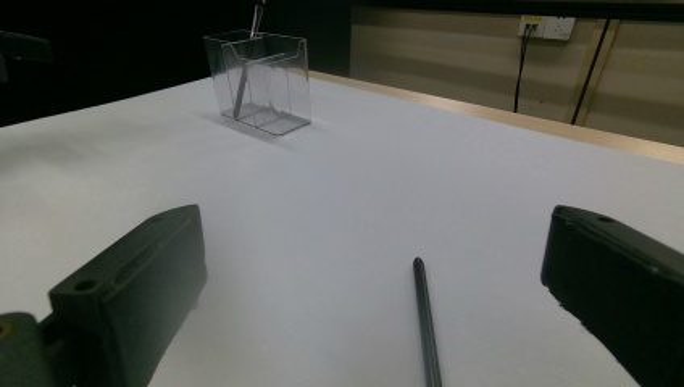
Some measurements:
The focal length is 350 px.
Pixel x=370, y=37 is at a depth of 1.678 m.
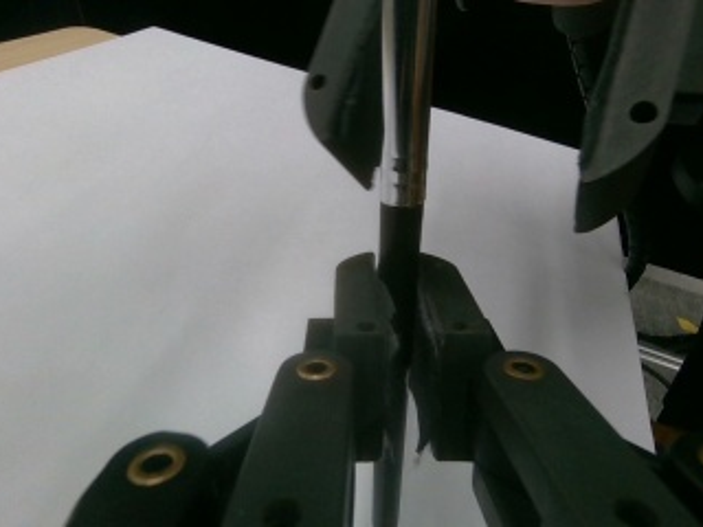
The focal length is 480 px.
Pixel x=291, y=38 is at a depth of 0.986 m.
